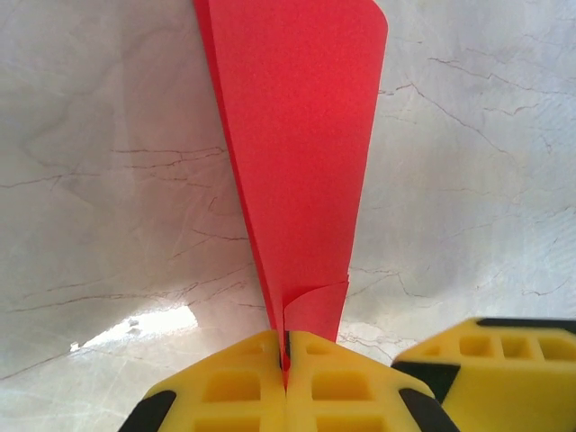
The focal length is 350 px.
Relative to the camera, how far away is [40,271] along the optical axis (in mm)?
92

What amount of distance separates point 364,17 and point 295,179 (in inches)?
2.61

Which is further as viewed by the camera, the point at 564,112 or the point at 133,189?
the point at 564,112

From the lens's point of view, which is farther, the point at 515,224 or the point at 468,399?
the point at 515,224

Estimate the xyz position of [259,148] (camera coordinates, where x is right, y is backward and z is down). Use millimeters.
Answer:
(-7, -114, -22)

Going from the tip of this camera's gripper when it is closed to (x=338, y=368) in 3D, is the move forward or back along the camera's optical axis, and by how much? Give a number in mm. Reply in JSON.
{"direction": "back", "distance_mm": 23}

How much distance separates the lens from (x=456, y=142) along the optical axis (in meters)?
0.177

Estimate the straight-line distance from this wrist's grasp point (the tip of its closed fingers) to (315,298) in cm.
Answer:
4.8

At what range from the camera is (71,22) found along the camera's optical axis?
8.6cm

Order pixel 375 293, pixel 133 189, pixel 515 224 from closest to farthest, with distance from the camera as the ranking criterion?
pixel 133 189
pixel 375 293
pixel 515 224

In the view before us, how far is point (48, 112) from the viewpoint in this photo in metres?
0.087

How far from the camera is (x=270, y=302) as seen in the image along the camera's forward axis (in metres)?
0.129

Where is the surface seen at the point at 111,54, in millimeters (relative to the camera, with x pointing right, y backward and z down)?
(-45, -91, -42)

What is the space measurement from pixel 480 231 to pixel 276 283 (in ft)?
0.464

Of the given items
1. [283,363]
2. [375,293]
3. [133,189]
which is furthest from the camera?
[375,293]

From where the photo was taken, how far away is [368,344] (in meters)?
0.170

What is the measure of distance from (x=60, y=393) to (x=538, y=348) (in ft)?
0.484

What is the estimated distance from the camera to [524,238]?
0.778 feet

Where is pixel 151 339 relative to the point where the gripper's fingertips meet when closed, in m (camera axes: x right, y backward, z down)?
(-0.043, -0.019, 0.004)

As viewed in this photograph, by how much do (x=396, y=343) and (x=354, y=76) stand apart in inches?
5.21

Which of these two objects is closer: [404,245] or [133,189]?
[133,189]

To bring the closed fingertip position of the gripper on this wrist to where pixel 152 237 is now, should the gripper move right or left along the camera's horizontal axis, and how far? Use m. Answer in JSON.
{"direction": "left", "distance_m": 0.040}

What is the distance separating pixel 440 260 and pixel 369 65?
11.1 cm

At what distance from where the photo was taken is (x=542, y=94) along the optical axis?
21.3 centimetres

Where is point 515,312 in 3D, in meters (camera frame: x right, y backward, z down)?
(0.168, -0.253, 0.069)

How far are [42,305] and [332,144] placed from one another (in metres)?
0.104

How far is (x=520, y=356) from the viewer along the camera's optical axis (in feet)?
0.386
